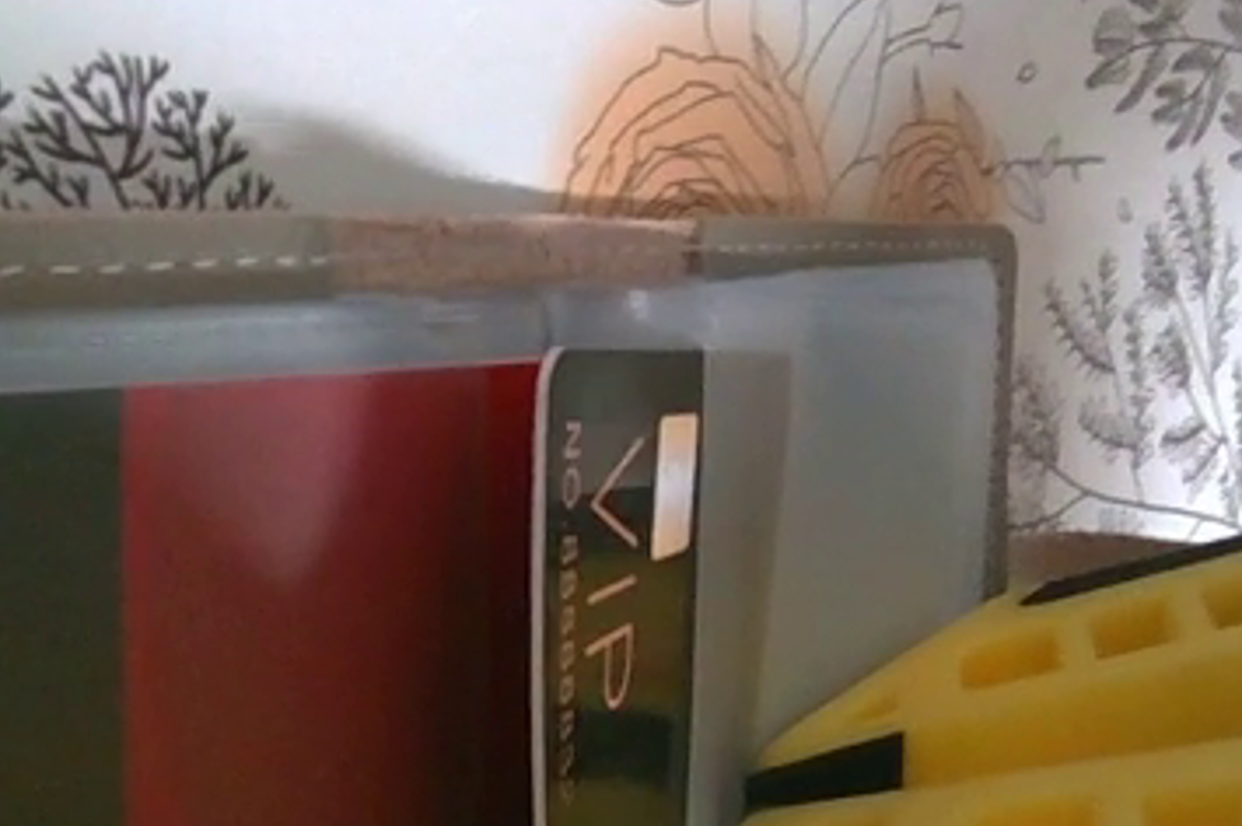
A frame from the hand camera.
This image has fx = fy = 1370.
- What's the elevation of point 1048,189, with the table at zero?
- Approx. 0.0 cm.
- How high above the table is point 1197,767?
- Approx. 4.6 cm.
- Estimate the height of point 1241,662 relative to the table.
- Approx. 4.2 cm.
